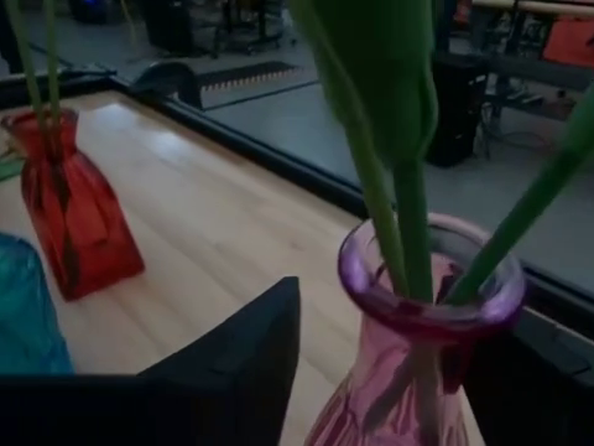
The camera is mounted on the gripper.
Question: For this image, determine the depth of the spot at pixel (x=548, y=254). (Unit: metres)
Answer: 1.530

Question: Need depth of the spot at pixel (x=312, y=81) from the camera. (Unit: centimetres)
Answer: 358.1

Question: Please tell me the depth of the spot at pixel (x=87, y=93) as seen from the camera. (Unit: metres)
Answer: 0.627

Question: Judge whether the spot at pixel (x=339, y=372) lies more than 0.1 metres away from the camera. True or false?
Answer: True

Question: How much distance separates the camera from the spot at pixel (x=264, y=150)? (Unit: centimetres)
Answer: 41.4

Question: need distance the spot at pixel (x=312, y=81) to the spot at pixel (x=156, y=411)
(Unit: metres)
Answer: 3.769

